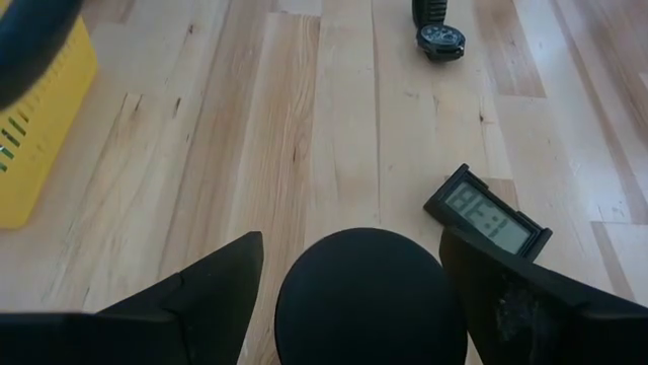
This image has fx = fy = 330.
how far the black top cap at <370, 298> from gripper fingers
A rough figure will do. Don't use digits. Three centimetres.
